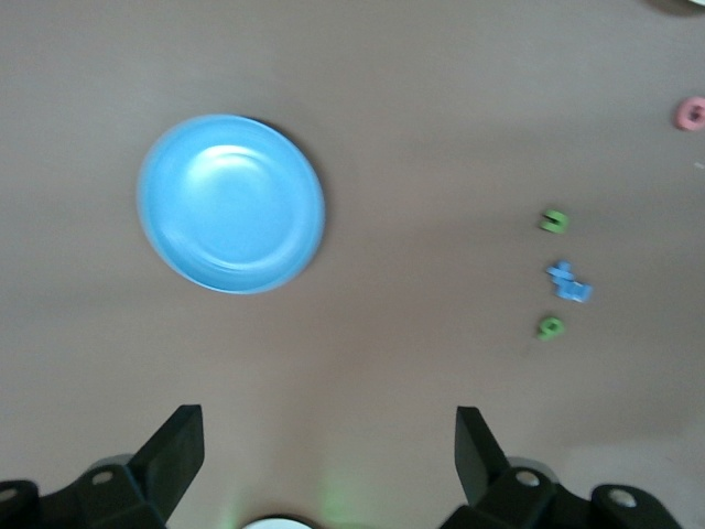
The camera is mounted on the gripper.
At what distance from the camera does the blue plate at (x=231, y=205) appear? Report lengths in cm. approx. 49.2 cm
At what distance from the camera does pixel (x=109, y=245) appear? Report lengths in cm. approx. 51.0 cm
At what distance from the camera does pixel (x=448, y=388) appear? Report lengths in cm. approx. 58.7 cm
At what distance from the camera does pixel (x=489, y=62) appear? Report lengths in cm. approx. 45.2 cm
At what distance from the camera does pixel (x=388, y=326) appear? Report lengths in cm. approx. 55.3 cm
